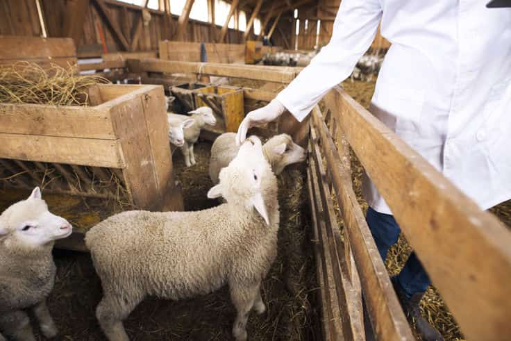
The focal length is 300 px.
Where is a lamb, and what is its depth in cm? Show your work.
Location: (270, 149)
Endpoints: (211, 155), (305, 151)
Size in pixels = sqrt((305 - 211)^2 + (155 - 151)^2) = 94 px
True size ≈ 48.5 cm
Depth = focal length * true size / size in pixels = 300 * 48.5 / 94 = 154.8 cm
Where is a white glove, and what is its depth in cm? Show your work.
Location: (259, 118)
Endpoints: (236, 135), (280, 103)
Size in pixels = sqrt((280 - 236)^2 + (135 - 103)^2) = 54 px
True size ≈ 17.1 cm
Depth = focal length * true size / size in pixels = 300 * 17.1 / 54 = 95.0 cm
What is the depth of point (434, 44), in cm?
68.7
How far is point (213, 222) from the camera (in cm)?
104.8
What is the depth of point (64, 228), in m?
1.017
